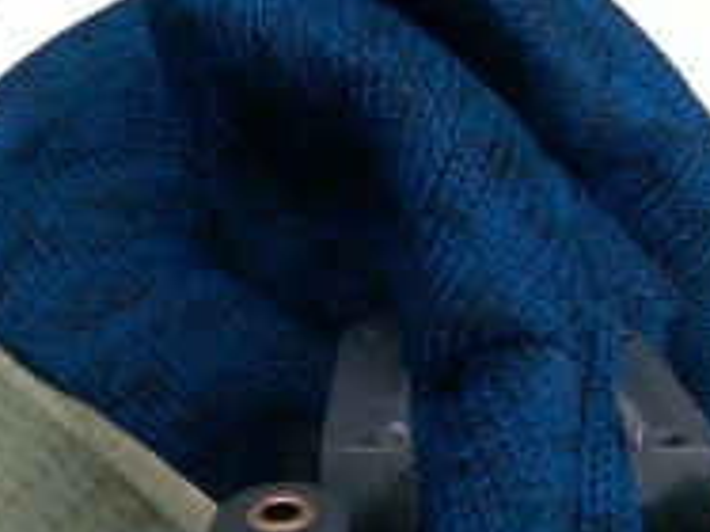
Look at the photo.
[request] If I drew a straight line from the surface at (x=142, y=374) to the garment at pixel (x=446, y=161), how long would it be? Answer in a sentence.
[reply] It comes to 53 mm.
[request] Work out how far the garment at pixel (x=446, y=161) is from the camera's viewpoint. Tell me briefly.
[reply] Close to 92 mm.
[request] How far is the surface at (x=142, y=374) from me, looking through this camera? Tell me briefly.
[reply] Close to 116 mm.
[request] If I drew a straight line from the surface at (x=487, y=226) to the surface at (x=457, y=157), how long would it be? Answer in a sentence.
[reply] They're about 9 mm apart.
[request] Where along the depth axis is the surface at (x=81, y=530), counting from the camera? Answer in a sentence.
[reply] I'd say 365 mm.
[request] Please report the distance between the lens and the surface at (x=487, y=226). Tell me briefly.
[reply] Approximately 89 mm.
